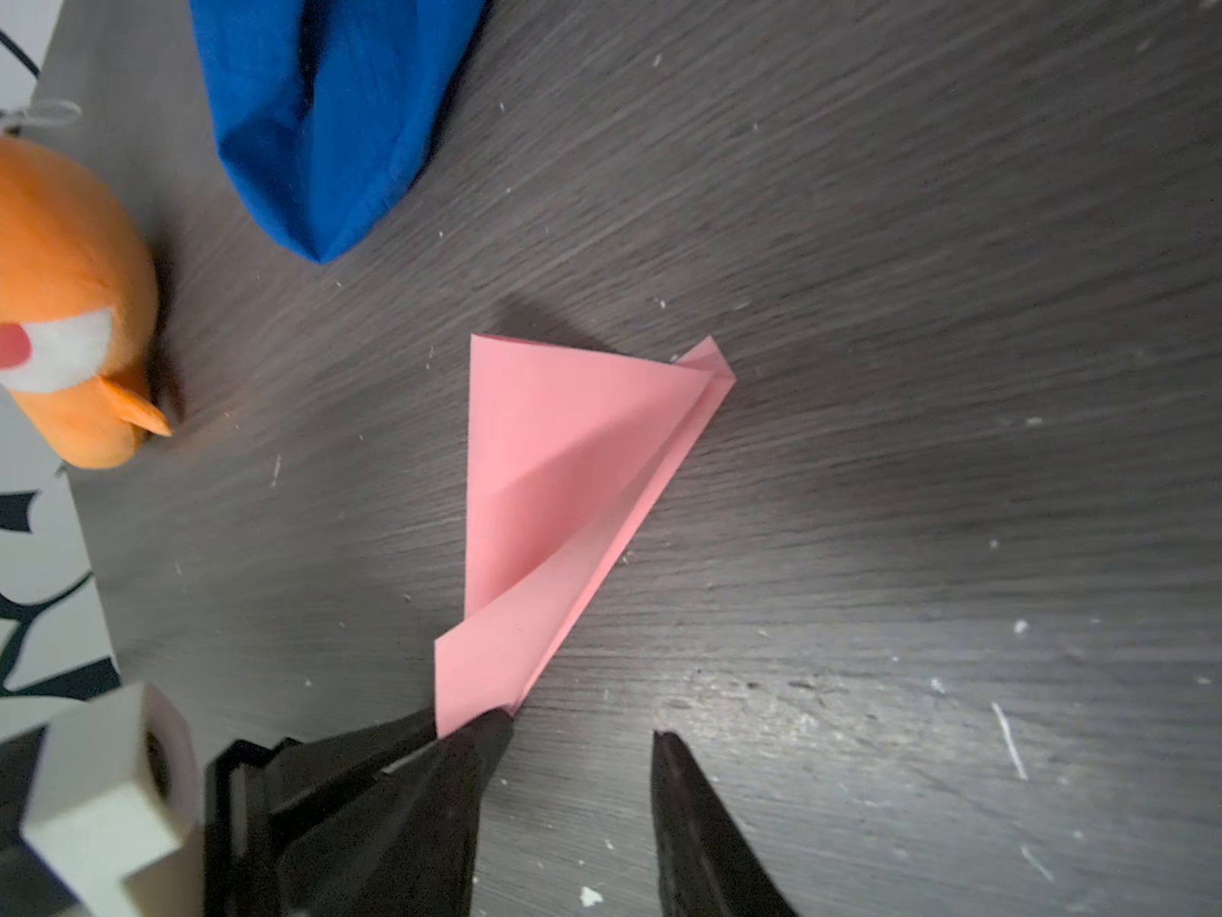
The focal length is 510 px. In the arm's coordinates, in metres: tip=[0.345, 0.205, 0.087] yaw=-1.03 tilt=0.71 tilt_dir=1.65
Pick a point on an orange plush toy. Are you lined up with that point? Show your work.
Orange plush toy: pixel (20, 240)
Going straight down, the gripper lands at: (707, 614)
Offset right in the picture ≈ -0.316 m
Offset up in the picture ≈ 0.124 m
Picture right, in the arm's axes = (cos(yaw), sin(yaw)) = (cos(-1.03), sin(-1.03)) = (0.515, -0.857)
Picture up, in the arm's axes = (-sin(yaw), cos(yaw)) = (0.857, 0.515)
Move = offset right · picture right + offset up · picture up = -0.316 · (0.515, -0.857) + 0.124 · (0.857, 0.515) = (-0.056, 0.335) m
Target = tip + move = (0.345, 0.205) + (-0.056, 0.335) = (0.289, 0.540) m
Length of the move = √((-0.056)² + 0.335²) = 0.340 m
Lined up (within 0.02 m)? 0.340 ≥ 0.02, so no
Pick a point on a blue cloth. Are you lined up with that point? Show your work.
Blue cloth: pixel (325, 74)
Going straight down, the gripper lands at: (707, 614)
Offset right in the picture ≈ -0.116 m
Offset up in the picture ≈ 0.151 m
Picture right, in the arm's axes = (cos(yaw), sin(yaw)) = (cos(-1.03), sin(-1.03)) = (0.515, -0.857)
Picture up, in the arm's axes = (-sin(yaw), cos(yaw)) = (0.857, 0.515)
Move = offset right · picture right + offset up · picture up = -0.116 · (0.515, -0.857) + 0.151 · (0.857, 0.515) = (0.070, 0.177) m
Target = tip + move = (0.345, 0.205) + (0.070, 0.177) = (0.415, 0.382) m
Length of the move = √(0.070² + 0.177²) = 0.190 m
Lined up (within 0.02 m)? 0.190 ≥ 0.02, so no
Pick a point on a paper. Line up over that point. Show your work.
Paper: pixel (585, 425)
Going straight down, the gripper lands at: (707, 614)
Offset right in the picture ≈ -0.041 m
Offset up in the picture ≈ 0.049 m
Picture right, in the arm's axes = (cos(yaw), sin(yaw)) = (cos(-1.03), sin(-1.03)) = (0.515, -0.857)
Picture up, in the arm's axes = (-sin(yaw), cos(yaw)) = (0.857, 0.515)
Move = offset right · picture right + offset up · picture up = -0.041 · (0.515, -0.857) + 0.049 · (0.857, 0.515) = (0.021, 0.060) m
Target = tip + move = (0.345, 0.205) + (0.021, 0.060) = (0.366, 0.265) m
Length of the move = √(0.021² + 0.060²) = 0.064 m
Already lined up (within 0.02 m)? 0.064 ≥ 0.02, so no
